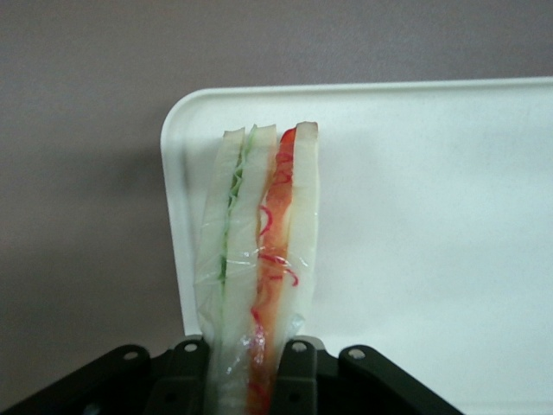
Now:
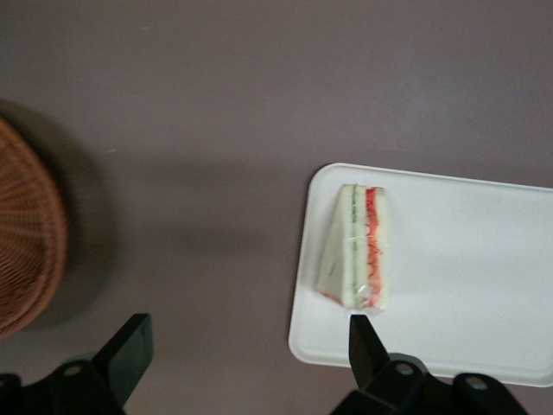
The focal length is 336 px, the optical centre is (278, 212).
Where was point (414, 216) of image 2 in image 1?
[369, 171]
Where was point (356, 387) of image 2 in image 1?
on the gripper
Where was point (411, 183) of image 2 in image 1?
[354, 110]
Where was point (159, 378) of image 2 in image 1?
out of view
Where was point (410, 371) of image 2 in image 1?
on the gripper
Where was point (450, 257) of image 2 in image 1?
[448, 234]
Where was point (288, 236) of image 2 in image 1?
[155, 240]
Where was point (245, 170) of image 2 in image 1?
[51, 136]
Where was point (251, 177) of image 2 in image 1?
[65, 147]
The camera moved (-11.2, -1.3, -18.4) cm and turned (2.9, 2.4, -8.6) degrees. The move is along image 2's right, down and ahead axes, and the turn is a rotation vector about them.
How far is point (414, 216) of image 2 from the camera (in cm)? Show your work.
In image 1: (369, 171)
Lens distortion: small
Without the rotation = (369, 171) rotated by (-2.9, -2.4, 8.6) degrees = (358, 201)
Parallax in x = 358 − 414 = -56 px
Pixels from centre = 358 − 278 = 80 px
Depth = (focal length × move right − pixels from centre × move ahead) / parallax = (336 × (-11.2) − 80 × (-18.4)) / (-56) = (-3763.2 − (-1472)) / (-56) = -2291.2 / (-56) = 40.9 cm
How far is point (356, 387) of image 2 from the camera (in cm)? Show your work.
In image 1: it moves with the camera, so can't triangulate
Estimated depth ≈ 46.1 cm
